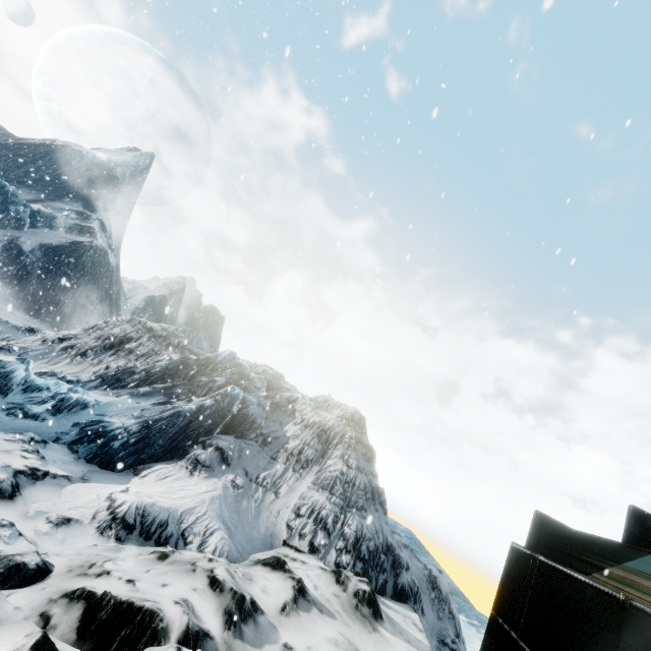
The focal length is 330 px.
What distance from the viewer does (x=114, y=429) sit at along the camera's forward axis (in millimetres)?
9852

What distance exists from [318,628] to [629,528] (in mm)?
7250

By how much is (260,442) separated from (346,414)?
3.84 meters

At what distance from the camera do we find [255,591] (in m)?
5.68

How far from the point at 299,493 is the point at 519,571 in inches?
252

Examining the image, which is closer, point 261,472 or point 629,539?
point 629,539

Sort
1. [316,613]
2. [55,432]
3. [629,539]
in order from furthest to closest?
[55,432]
[629,539]
[316,613]

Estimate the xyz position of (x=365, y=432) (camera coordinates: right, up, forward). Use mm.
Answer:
(1736, -4636, 14062)

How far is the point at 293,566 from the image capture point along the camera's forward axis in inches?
307

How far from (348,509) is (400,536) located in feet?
16.2

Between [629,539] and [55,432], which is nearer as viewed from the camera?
[629,539]

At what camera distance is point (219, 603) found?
15.7 feet

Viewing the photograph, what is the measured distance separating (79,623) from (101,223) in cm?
5338

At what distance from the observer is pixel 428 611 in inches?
420

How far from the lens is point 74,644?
145 inches

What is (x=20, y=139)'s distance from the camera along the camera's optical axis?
46.9 m

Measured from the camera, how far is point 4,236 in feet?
104

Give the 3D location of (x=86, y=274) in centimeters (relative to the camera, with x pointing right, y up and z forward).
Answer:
(-2677, 577, 3653)

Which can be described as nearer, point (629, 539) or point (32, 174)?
point (629, 539)

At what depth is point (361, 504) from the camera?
11.0 meters

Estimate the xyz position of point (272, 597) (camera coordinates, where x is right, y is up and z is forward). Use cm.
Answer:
(-95, -482, 576)

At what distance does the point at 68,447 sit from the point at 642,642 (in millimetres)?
11851

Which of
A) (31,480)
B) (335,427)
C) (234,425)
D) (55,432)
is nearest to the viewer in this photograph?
(31,480)
